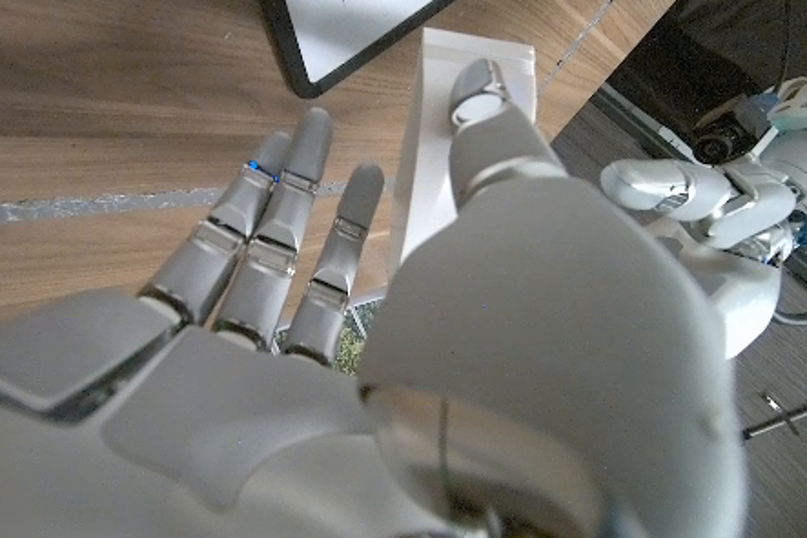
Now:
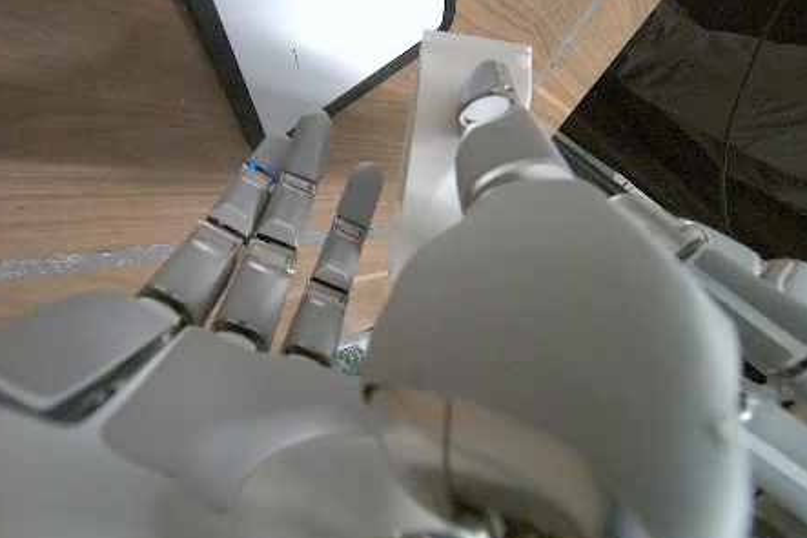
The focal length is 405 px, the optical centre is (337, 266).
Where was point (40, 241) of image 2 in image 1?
[90, 181]
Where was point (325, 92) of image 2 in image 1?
[369, 25]
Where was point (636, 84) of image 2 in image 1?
[698, 29]
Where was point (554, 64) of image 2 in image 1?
[613, 2]
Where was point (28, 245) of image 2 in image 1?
[79, 184]
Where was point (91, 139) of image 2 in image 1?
[138, 76]
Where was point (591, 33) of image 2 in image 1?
out of view
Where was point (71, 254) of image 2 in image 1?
[119, 195]
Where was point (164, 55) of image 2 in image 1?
out of view
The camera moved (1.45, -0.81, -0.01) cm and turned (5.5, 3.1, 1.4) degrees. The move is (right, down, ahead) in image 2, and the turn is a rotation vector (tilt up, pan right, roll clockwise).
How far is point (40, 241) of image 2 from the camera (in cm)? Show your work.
Match in image 1: (90, 181)
Lens distortion: small
With the camera's turn undone = (90, 181) rotated by (-5.5, -3.1, -1.4) degrees = (61, 225)
Disparity in x = 61 - 40 = 21 px
Pixels from centre = 61 - 337 = -276 px
Depth = (focal length * move right - pixels from centre * move ahead) / disparity = (405 * 1.45 - (-276) * (-0.01)) / 21 = (587.25 - 2.76) / 21 = 584.49 / 21 = 27.8 cm
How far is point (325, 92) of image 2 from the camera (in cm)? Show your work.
Match in image 1: (369, 25)
Lens distortion: small, but non-square pixels can throw off triangulation
Depth by eye ≈ 33.2 cm
